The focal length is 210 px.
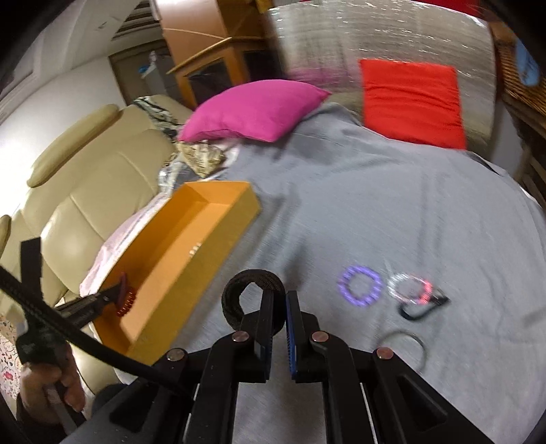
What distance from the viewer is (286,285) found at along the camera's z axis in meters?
0.28

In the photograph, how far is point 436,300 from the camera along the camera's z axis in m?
0.19

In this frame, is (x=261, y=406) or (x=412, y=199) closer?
(x=261, y=406)

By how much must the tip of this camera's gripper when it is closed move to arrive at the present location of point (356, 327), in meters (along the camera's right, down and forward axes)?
(0.089, 0.062, 0.080)

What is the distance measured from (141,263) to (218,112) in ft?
1.39

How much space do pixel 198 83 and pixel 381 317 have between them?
1218mm

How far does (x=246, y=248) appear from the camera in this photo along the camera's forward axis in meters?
0.34

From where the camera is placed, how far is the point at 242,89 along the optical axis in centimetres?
50.8

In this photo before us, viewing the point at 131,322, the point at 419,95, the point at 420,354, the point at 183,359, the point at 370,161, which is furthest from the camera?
the point at 419,95

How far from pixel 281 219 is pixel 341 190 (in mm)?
134

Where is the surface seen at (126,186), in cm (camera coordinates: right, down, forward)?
(-50.4, -18.1, 55.3)

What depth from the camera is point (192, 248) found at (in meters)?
0.37

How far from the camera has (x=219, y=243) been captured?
1.014 feet

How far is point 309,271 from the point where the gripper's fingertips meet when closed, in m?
0.16

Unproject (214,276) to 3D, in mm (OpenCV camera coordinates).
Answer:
(-96, 56, 311)

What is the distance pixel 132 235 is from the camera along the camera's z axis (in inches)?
19.75

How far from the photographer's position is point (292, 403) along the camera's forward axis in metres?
0.17

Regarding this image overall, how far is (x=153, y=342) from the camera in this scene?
0.723 feet

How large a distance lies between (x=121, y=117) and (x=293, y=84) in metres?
0.73

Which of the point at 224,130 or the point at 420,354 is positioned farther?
the point at 224,130

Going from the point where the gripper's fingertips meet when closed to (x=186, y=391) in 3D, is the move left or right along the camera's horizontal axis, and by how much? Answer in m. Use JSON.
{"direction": "left", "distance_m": 0.031}

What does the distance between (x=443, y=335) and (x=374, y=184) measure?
0.986 ft

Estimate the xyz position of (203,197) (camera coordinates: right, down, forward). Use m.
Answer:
(-0.170, -0.098, 0.455)

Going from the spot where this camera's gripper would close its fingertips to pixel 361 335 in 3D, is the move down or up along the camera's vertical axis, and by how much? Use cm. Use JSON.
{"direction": "down", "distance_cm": 6.9}

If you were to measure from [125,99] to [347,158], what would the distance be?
3.52 metres

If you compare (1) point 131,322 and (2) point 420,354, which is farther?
(1) point 131,322

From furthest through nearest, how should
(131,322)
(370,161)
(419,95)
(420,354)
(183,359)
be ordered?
(419,95), (370,161), (131,322), (420,354), (183,359)
